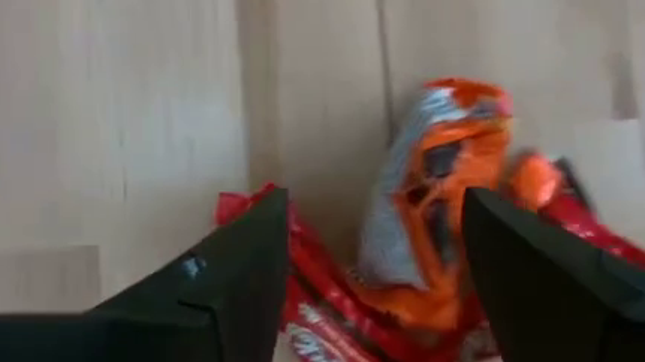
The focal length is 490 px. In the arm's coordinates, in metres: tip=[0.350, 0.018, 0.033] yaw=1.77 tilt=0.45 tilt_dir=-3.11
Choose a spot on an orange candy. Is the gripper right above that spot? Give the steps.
Orange candy: pixel (443, 187)
Going straight down, the gripper lands at: (374, 206)
Offset right in the image ≈ 0.017 m
Offset up in the image ≈ 0.006 m
Image right, in the arm's axes = (cos(yaw), sin(yaw)) = (cos(1.77), sin(1.77)) = (-0.198, 0.980)
Image up, in the arm's axes = (-sin(yaw), cos(yaw)) = (-0.980, -0.198)
Move = offset right × image right + offset up × image up = 0.017 × (-0.198, 0.980) + 0.006 × (-0.980, -0.198) = (-0.009, 0.015) m
Goal = tip + move = (0.350, 0.018) + (-0.009, 0.015) = (0.341, 0.033) m
Distance to move = √((-0.009)² + 0.015²) = 0.017 m
Lined up (within 0.02 m)? 0.017 < 0.02, so yes
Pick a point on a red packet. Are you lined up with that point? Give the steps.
Red packet: pixel (331, 337)
Going straight down, the gripper lands at: (374, 206)
Offset right in the image ≈ -0.012 m
Offset up in the image ≈ -0.033 m
Image right, in the arm's axes = (cos(yaw), sin(yaw)) = (cos(1.77), sin(1.77)) = (-0.198, 0.980)
Image up, in the arm's axes = (-sin(yaw), cos(yaw)) = (-0.980, -0.198)
Move = offset right × image right + offset up × image up = -0.012 × (-0.198, 0.980) + (-0.033) × (-0.980, -0.198) = (0.035, -0.005) m
Goal = tip + move = (0.350, 0.018) + (0.035, -0.005) = (0.385, 0.013) m
Distance to move = √(0.035² + (-0.005)²) = 0.035 m
Lined up (within 0.02 m)? 0.035 ≥ 0.02, so no
